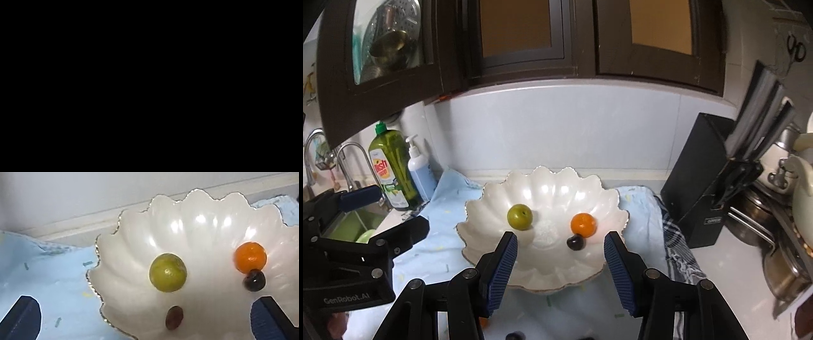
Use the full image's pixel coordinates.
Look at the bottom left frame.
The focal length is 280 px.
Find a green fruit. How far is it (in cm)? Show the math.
Location: (168, 273)
Edges: (154, 259), (181, 287)
Size in pixels = sqrt((181 - 154)^2 + (287 - 259)^2) = 39 px
True size ≈ 4.9 cm
Depth = focal length * true size / size in pixels = 280 * 4.9 / 39 = 35.2 cm
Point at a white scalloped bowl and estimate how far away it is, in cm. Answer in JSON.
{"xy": [207, 212], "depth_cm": 42.4}
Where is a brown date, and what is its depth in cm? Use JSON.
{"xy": [174, 317], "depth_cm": 30.7}
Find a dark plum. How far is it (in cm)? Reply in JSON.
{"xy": [254, 280], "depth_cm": 32.7}
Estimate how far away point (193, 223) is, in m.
0.424
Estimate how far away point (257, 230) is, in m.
0.388
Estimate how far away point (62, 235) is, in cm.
42.5
